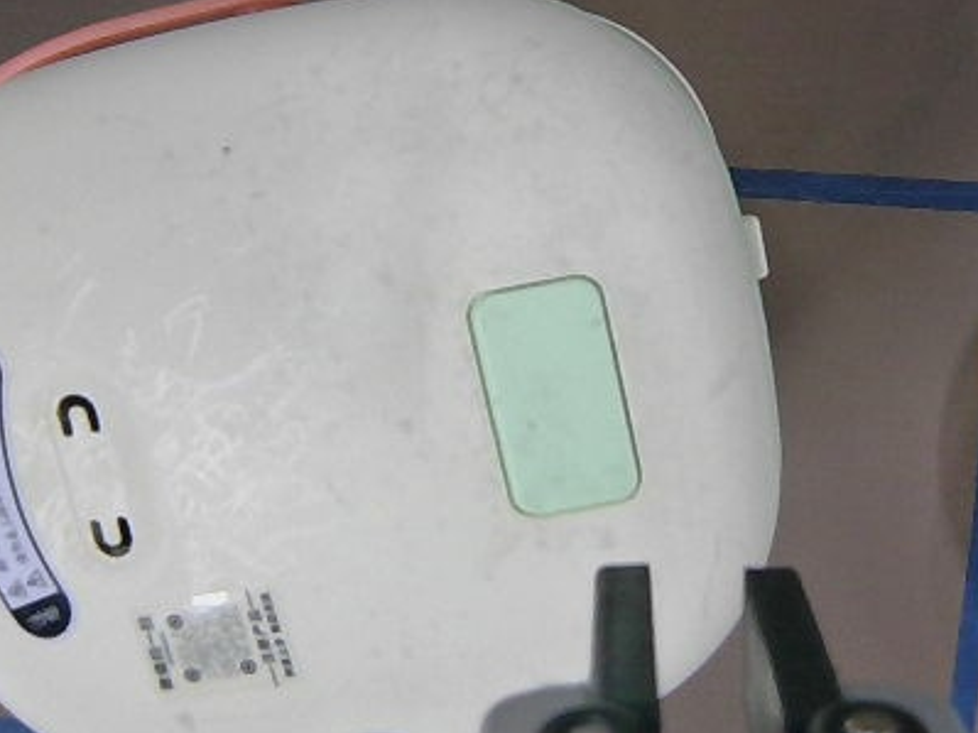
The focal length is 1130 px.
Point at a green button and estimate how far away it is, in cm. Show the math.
Location: (542, 337)
Opposite edges: (530, 285), (580, 508)
Apparent size = sqrt((580 - 530)**2 + (508 - 285)**2) = 229 px
True size ~ 4.4 cm
Depth = focal length * true size / apparent size = 1130 * 4.4 / 229 = 21.7 cm
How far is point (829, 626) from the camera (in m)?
0.415
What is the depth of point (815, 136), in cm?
38.5
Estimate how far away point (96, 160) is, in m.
0.215
